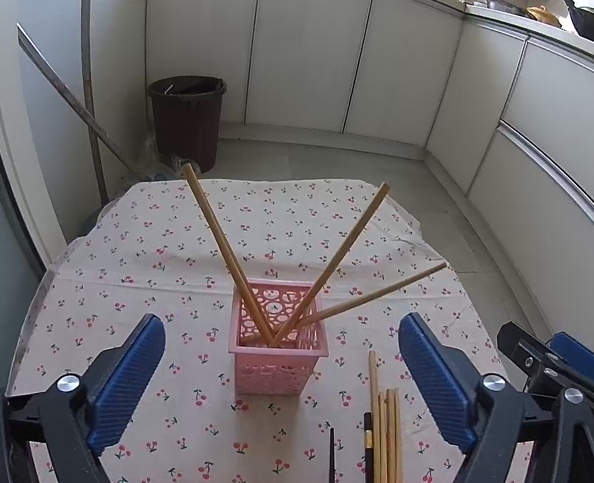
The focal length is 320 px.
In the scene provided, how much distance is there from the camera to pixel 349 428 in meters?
0.284

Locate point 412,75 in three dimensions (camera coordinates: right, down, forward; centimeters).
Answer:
(47.1, -65.8, 109.0)

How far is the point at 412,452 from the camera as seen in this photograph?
0.871ft

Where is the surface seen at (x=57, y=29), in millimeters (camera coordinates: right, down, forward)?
(-474, -422, 388)

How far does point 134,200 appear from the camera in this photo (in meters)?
0.495

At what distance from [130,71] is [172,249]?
0.806 m

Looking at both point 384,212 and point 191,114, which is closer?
point 384,212

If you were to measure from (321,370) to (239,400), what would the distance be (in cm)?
9.6

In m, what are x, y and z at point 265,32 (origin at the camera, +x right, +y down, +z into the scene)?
(-0.103, -0.732, 0.941)

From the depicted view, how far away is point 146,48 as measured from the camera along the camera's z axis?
0.912 metres

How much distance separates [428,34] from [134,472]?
4.694 ft

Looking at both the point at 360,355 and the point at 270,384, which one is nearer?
the point at 270,384

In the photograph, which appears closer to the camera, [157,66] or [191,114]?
[191,114]

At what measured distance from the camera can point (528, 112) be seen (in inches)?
28.06

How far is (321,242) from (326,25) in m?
0.899

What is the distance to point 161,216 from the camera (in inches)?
18.50

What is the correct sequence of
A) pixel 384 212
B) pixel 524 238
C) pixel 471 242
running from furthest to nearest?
pixel 471 242 → pixel 524 238 → pixel 384 212

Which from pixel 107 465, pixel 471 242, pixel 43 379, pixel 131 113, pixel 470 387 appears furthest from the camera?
pixel 471 242

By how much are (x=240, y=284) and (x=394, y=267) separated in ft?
0.902

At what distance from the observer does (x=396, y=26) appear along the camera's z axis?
3.112 ft

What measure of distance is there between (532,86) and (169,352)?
108.6 cm

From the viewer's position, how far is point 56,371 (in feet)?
0.840

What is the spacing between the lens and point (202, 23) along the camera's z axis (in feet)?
2.906
